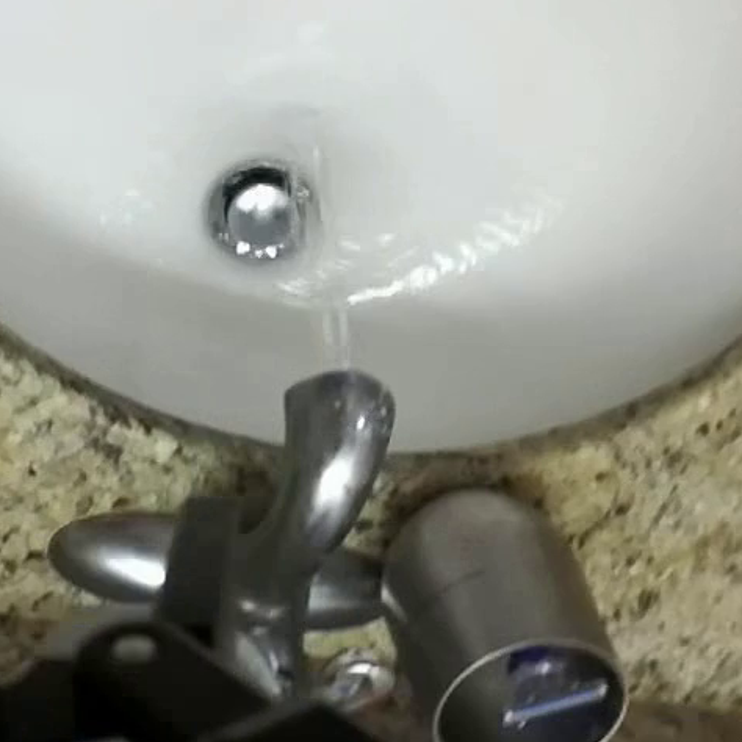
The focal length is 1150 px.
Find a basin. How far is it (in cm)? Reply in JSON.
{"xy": [420, 116], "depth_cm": 43.4}
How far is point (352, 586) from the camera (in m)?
0.528
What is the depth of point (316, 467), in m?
0.412
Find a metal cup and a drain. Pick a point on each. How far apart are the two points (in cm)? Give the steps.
Metal cup: pixel (504, 648), depth: about 42.6 cm
Drain: pixel (260, 199), depth: about 44.6 cm
Difference in the image plane: about 19.4 cm
Depth difference = 44.6 - 42.6 = 2.0 cm
Straight-line distance = sqrt(difference in the image plane^2 + depth difference^2) = sqrt(19.4^2 + 2.0^2) = 19.5 cm
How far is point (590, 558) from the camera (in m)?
0.562
